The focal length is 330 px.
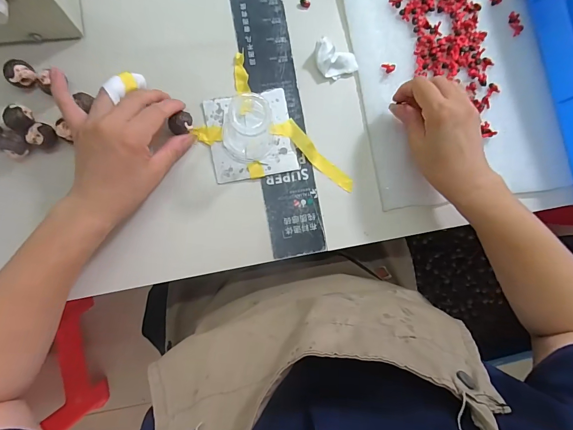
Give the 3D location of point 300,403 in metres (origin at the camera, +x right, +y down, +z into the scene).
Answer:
(0.009, 0.126, 0.220)

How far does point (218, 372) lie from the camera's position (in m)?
0.246

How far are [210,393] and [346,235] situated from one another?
0.210 m

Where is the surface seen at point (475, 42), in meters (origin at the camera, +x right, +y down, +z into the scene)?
(0.222, -0.203, 0.389)

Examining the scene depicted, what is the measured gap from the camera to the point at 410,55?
1.256 ft

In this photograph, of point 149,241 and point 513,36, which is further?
point 513,36

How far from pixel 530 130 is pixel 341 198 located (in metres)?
0.250

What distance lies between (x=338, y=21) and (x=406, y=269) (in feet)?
1.192

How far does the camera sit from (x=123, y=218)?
30.9cm

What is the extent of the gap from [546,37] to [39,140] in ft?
1.868

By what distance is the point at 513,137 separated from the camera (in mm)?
397

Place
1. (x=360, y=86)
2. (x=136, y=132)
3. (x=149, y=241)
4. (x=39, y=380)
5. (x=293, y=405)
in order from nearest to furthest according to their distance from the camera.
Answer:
(x=293, y=405), (x=136, y=132), (x=149, y=241), (x=360, y=86), (x=39, y=380)

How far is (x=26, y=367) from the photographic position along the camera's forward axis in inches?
11.18

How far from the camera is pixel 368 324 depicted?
24.9 cm

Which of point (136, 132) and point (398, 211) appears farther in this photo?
point (398, 211)

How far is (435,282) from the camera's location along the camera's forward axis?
101.0cm

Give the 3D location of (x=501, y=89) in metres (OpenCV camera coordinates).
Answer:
(0.262, -0.152, 0.402)

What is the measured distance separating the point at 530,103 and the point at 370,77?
20.2cm

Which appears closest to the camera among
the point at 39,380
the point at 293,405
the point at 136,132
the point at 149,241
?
the point at 293,405

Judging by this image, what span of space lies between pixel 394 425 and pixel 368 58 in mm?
358

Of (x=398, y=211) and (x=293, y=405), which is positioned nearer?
(x=293, y=405)

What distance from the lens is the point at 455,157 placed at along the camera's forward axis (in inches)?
12.11

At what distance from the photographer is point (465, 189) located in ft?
1.030
